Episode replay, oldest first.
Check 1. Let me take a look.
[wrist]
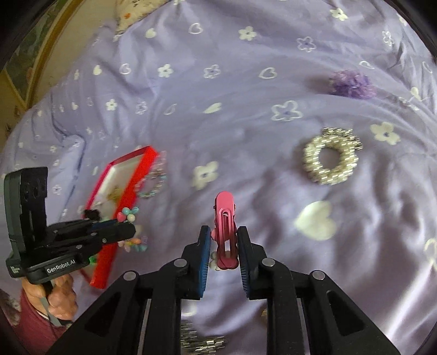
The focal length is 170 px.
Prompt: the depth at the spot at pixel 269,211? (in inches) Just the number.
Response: 5.9

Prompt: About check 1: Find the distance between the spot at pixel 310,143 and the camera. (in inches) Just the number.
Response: 6.2

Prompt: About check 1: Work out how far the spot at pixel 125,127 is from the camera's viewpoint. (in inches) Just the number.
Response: 17.7

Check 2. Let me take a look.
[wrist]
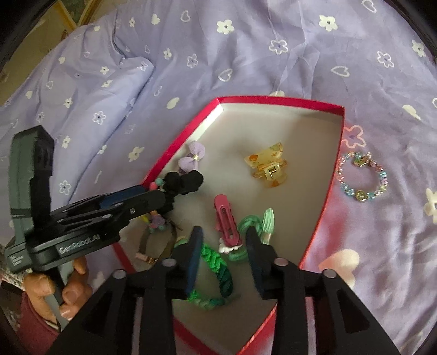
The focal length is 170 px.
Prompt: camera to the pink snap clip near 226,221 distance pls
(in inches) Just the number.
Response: 6.0

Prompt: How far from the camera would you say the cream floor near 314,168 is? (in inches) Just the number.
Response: 6.1

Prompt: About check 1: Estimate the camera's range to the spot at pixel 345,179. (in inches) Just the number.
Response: 5.0

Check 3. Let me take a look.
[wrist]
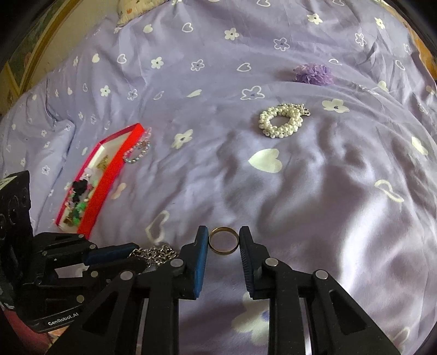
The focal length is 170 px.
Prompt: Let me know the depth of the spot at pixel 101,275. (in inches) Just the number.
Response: 3.8

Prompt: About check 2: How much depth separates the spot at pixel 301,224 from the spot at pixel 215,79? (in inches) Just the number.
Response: 7.7

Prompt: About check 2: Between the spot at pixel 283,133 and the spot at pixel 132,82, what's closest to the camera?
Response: spot at pixel 283,133

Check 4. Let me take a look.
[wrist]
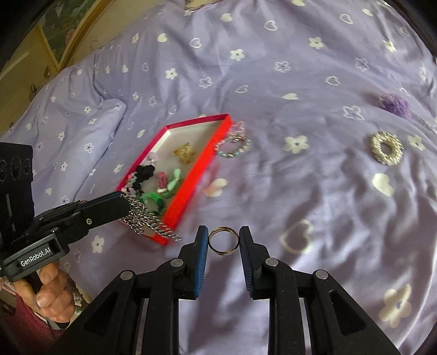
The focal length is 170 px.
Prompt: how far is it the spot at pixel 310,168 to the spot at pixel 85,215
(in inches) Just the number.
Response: 10.0

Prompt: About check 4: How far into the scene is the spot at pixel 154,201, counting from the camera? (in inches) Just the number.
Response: 11.2

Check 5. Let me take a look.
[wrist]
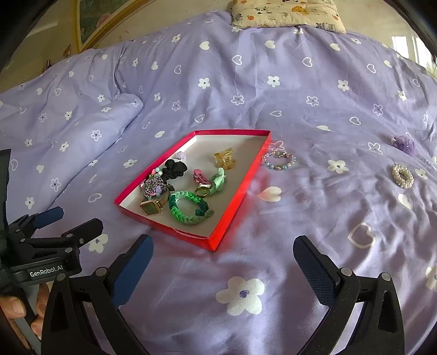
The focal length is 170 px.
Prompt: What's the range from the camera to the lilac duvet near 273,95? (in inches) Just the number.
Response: 18.4

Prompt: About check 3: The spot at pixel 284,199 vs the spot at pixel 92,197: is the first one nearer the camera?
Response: Yes.

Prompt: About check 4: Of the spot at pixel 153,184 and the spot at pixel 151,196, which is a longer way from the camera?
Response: spot at pixel 153,184

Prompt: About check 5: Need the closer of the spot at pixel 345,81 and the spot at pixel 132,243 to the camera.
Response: spot at pixel 132,243

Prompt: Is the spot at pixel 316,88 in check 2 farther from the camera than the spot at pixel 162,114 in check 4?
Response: No.

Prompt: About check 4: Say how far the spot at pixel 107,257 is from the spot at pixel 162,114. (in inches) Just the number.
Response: 19.0

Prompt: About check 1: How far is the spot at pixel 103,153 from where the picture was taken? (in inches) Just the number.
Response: 19.6

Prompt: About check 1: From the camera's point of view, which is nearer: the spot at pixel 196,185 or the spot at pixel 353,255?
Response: spot at pixel 353,255

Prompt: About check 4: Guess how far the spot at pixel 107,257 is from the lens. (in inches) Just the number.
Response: 9.6

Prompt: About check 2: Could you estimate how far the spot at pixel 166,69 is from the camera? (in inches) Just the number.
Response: 16.6

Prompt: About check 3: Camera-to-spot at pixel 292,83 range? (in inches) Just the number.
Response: 9.5

